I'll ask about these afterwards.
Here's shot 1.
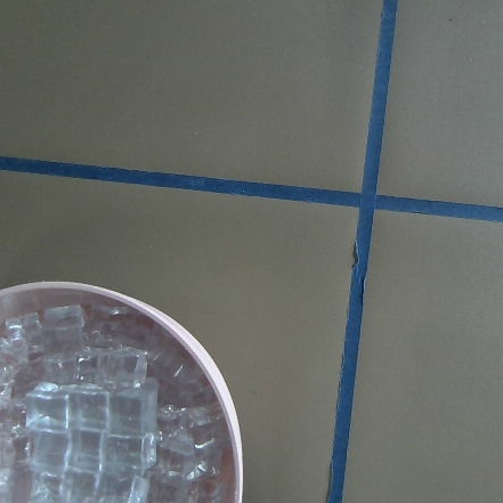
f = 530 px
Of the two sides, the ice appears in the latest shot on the left.
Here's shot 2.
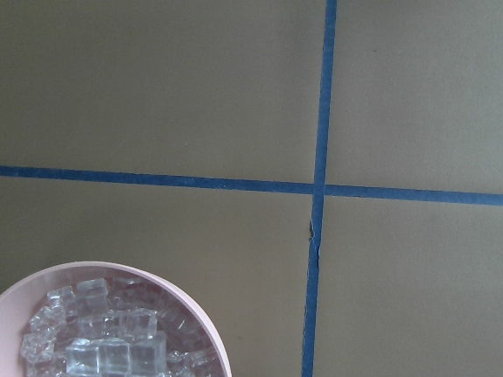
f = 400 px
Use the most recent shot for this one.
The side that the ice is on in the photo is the left.
